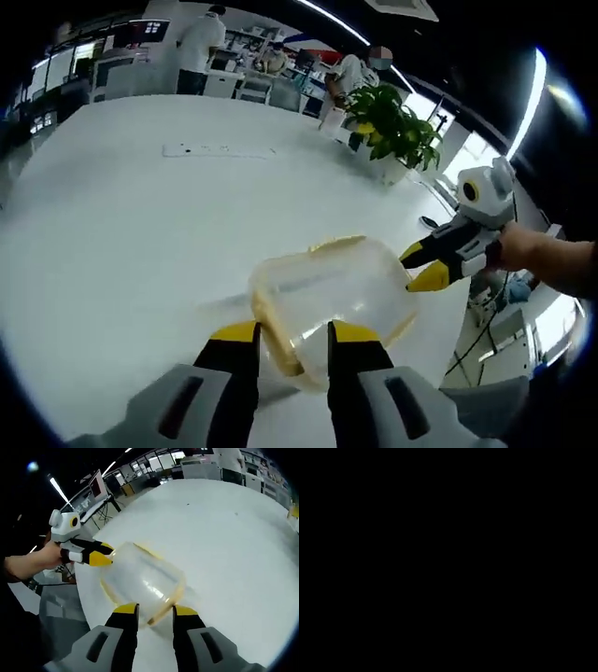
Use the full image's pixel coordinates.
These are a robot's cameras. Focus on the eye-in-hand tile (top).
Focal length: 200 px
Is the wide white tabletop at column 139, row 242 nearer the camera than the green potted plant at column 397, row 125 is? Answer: Yes
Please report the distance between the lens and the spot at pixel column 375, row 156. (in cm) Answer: Around 55.7 cm
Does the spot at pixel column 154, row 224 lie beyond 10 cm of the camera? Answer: Yes
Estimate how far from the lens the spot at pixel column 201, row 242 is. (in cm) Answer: Around 21.4 cm
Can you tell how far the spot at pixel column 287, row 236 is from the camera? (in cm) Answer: Around 28.0 cm
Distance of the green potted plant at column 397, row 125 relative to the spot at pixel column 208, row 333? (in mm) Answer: Around 672 mm
